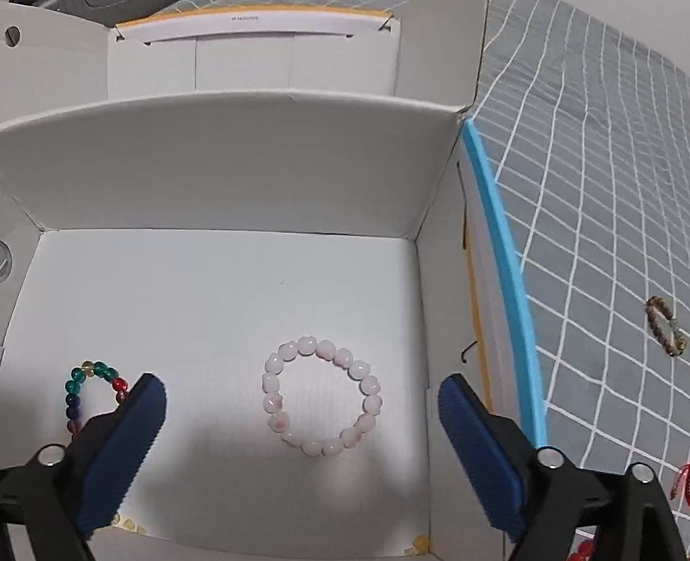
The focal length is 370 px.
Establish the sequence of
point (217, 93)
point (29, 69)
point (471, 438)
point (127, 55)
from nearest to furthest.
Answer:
point (471, 438)
point (217, 93)
point (29, 69)
point (127, 55)

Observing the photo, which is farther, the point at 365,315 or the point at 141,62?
the point at 141,62

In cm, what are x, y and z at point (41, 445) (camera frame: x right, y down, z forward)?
(-20.4, 11.5, 17.1)

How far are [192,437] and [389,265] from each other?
0.17m

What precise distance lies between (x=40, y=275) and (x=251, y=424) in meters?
0.22

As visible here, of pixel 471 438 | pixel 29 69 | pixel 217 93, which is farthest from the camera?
pixel 29 69

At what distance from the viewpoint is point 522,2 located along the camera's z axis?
25.18 inches

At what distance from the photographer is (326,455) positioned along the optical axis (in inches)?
7.82

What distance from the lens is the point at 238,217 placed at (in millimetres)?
251

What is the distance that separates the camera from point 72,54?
24.6 centimetres

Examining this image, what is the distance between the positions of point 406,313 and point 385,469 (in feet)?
0.34

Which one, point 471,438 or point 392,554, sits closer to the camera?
point 471,438

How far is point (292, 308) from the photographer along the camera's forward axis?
241mm

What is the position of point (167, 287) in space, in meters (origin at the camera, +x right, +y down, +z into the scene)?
(-0.124, 0.005, 0.238)

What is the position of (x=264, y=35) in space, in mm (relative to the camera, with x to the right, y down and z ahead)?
(-81, -267, 332)

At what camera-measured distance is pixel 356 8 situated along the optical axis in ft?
1.82

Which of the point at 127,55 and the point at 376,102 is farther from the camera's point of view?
the point at 127,55

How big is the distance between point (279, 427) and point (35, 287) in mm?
228

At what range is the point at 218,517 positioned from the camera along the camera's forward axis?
0.17m

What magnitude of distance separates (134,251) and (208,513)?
0.635 ft

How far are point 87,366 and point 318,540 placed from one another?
18.3cm

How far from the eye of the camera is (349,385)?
220mm

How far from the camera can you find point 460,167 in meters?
0.18
